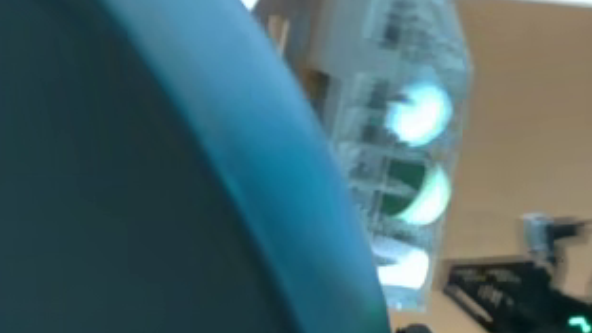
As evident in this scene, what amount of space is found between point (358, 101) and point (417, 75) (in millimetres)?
186

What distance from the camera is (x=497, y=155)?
1.121m

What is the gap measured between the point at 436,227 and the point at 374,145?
15.49 inches

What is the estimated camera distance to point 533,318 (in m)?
0.561

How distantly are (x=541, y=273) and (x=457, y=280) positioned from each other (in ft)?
0.264

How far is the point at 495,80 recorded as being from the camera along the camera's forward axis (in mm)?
1132

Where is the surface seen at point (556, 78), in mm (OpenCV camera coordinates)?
(484, -162, 1091)

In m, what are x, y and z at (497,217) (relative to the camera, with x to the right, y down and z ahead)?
(0.374, 0.095, 1.113)

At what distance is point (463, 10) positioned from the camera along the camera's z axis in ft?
3.805

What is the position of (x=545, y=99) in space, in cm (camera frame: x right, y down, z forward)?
(46.4, -12.3, 109.7)

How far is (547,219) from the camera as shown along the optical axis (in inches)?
24.58

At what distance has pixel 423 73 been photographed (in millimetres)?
847

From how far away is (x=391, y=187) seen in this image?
0.935m

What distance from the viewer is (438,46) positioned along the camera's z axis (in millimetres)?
904

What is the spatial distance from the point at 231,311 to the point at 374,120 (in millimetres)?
619

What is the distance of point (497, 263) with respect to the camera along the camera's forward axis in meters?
0.585

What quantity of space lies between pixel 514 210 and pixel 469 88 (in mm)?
245

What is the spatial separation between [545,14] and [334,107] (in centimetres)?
63.1
